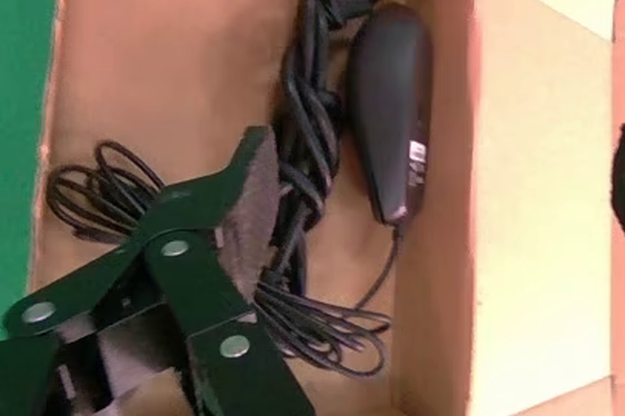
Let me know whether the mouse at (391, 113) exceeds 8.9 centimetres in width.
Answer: no
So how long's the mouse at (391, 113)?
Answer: 10.3 centimetres
